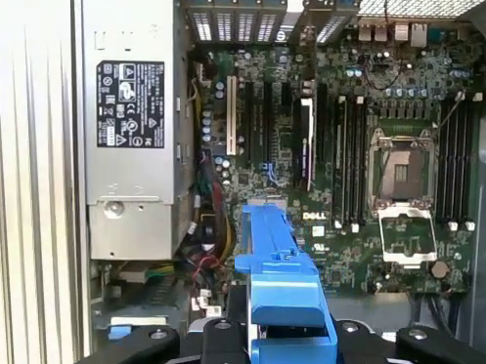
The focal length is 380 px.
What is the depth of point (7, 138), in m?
0.45
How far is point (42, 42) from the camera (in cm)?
44.0
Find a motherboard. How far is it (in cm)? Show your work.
Position in the image: (350, 135)
Endpoints: (341, 39), (341, 295)
Size in the image = 295 − 39 = 256 px
Actual size ≈ 29.5 cm
Depth = focal length × actual size ÷ size in the image = 380 × 29.5 ÷ 256 = 43.8 cm
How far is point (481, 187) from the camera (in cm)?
43.8
